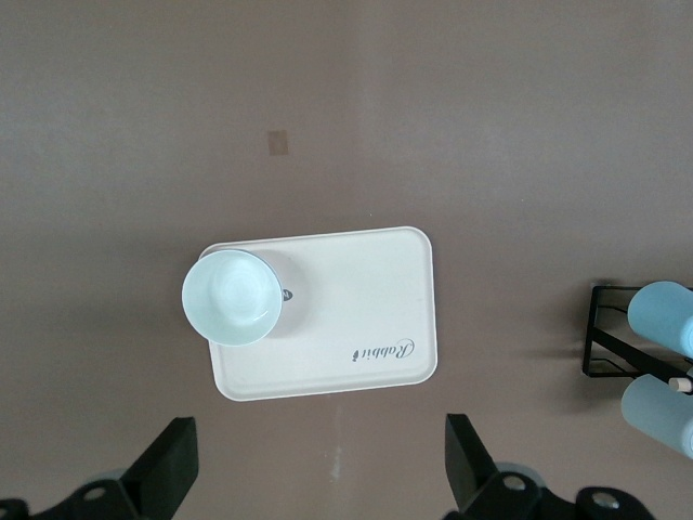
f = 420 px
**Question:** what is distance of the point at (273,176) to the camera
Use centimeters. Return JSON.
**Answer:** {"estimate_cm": 53.8}

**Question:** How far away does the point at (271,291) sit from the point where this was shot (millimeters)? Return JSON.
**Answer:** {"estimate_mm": 538}

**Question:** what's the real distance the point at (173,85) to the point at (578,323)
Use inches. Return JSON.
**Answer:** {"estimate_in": 24.6}

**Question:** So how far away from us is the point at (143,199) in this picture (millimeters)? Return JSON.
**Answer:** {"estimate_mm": 538}

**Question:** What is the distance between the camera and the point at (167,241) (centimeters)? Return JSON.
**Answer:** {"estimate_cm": 54.8}

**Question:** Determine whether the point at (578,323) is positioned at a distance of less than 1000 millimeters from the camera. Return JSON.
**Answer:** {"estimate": true}

